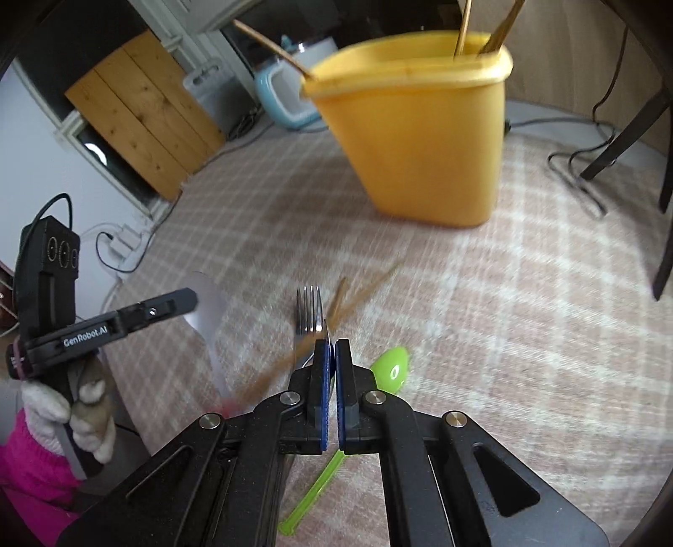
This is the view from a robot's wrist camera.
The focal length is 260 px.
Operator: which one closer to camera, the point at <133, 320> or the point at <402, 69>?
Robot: That would be the point at <402, 69>.
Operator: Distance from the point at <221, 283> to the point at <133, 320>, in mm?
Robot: The distance is about 151 mm.
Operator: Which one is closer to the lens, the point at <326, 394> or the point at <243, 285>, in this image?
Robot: Closer: the point at <326, 394>
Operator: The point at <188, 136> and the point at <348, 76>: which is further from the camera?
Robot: The point at <188, 136>, by depth.
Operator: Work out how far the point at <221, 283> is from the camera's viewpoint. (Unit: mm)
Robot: Close to 282 mm.
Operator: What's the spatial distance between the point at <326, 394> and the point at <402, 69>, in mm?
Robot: Roughly 147 mm.
